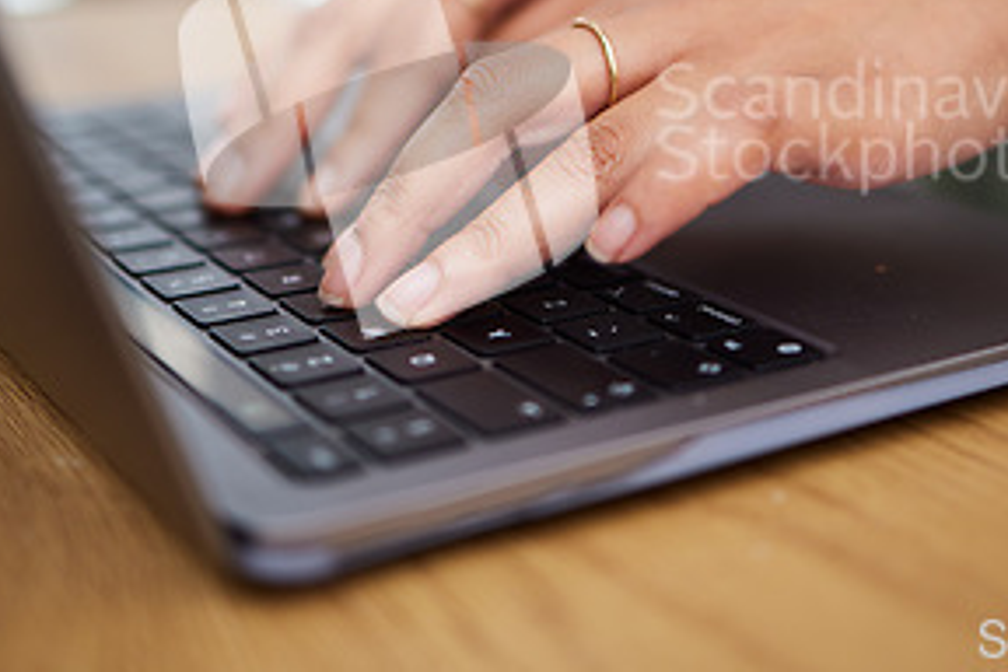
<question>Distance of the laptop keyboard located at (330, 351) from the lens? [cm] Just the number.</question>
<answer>42.1</answer>
